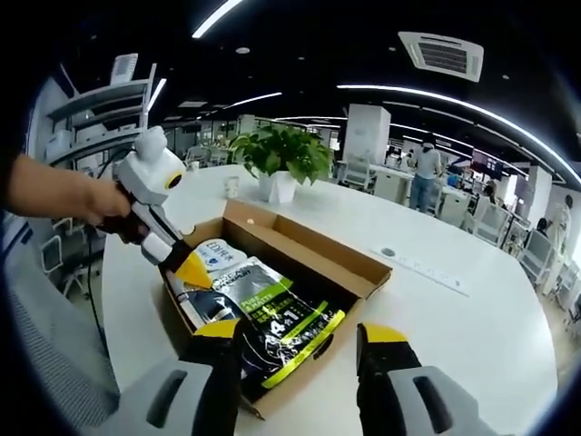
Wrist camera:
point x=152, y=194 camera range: 6.6in
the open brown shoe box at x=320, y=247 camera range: 15.7in
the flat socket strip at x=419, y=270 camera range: 15.6in
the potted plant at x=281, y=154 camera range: 23.7in
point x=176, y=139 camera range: 187.7in
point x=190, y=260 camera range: 7.3in
